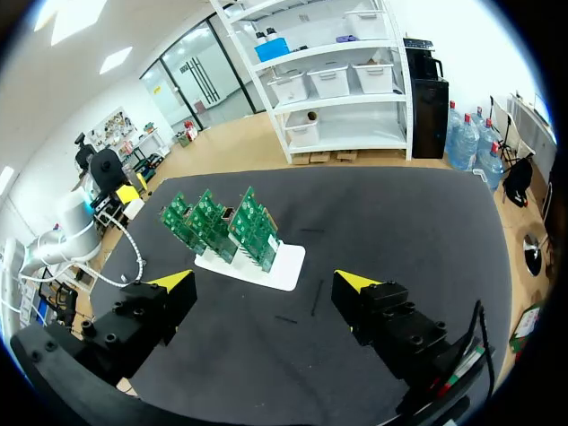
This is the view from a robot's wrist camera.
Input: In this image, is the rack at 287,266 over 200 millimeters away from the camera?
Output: yes
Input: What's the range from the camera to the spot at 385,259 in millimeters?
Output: 253
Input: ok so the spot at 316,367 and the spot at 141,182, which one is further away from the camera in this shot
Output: spot at 141,182
